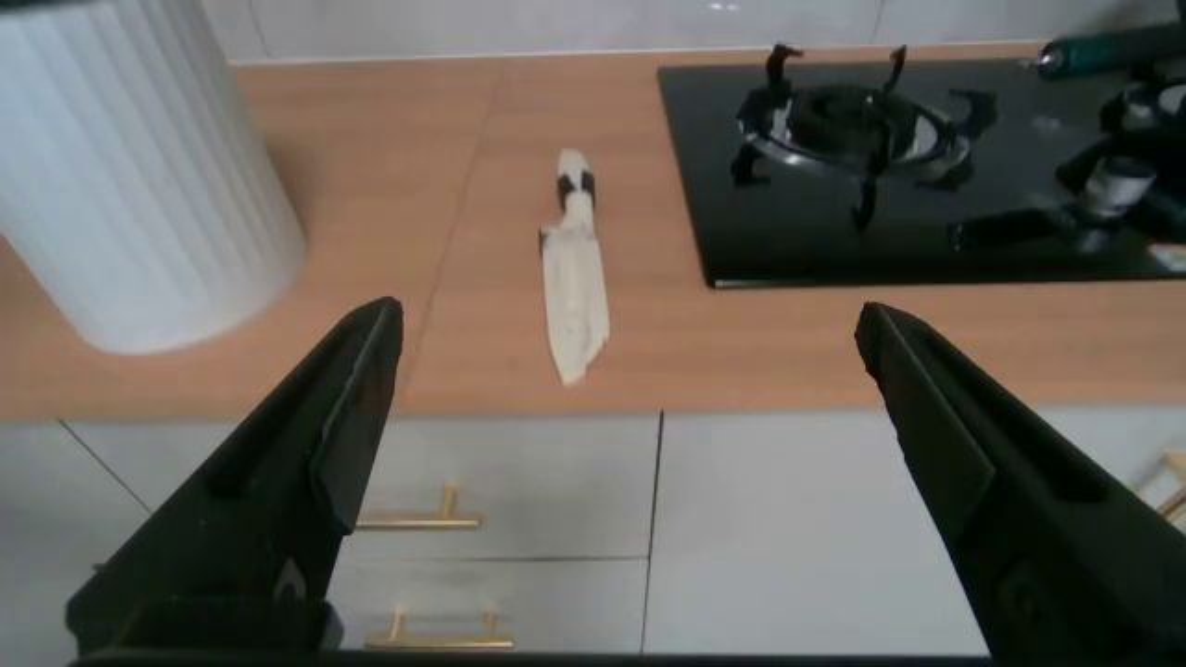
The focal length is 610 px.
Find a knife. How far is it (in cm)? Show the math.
Location: (577, 288)
Edge pixels: (544, 269), (603, 263)
Size in pixels = √((603 - 544)² + (269 - 263)²) = 59 px
True size ≈ 4.1 cm
Depth = focal length × true size / size in pixels = 610 × 4.1 / 59 = 42.4 cm
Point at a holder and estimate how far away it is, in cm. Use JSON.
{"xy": [128, 167], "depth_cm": 32.2}
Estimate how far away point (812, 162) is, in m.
0.523
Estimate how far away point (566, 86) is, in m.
0.657
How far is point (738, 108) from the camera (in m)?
0.599
